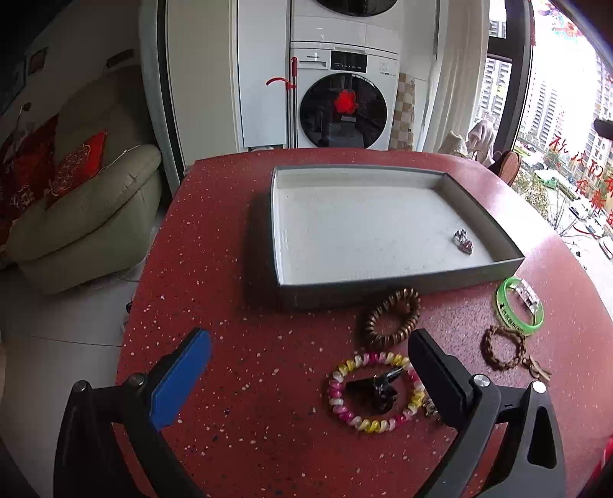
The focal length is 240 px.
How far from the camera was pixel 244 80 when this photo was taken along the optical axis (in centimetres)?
90.4

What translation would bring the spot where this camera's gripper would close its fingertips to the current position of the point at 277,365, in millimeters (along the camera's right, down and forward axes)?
(-23, 43, 34)

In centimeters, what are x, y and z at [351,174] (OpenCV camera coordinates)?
(6.4, -13.0, 33.1)

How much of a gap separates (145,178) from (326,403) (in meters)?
0.915

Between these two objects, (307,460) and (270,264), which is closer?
(307,460)

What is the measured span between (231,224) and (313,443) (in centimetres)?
25.2

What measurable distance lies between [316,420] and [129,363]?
16.6cm

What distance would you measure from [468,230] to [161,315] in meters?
0.390

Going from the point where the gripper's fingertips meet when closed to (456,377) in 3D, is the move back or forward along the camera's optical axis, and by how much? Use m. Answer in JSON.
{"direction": "back", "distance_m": 0.065}

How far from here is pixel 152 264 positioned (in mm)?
231

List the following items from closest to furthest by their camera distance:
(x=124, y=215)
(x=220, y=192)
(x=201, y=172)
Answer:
(x=220, y=192) → (x=201, y=172) → (x=124, y=215)

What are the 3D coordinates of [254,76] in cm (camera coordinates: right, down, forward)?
(-27.2, -93.4, 89.8)

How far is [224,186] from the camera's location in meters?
0.351

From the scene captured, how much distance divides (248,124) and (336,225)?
1.142 meters

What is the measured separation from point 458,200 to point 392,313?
253 millimetres

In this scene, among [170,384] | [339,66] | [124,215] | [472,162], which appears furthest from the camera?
[339,66]

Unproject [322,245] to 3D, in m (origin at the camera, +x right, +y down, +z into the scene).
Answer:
(0.014, -0.018, 0.250)

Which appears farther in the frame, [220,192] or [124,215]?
[124,215]

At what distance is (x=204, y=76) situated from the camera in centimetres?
63.3

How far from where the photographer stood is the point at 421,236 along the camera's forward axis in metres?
0.263

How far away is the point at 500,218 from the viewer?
321mm

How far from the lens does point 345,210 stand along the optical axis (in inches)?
11.64

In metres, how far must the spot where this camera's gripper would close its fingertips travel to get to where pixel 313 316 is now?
0.065

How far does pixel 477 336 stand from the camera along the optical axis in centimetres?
17.4

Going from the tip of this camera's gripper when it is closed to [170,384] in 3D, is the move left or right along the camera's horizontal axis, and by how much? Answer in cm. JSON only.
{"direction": "left", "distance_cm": 5.0}

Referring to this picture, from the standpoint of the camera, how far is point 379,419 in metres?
0.134

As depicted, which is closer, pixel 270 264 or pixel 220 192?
pixel 270 264
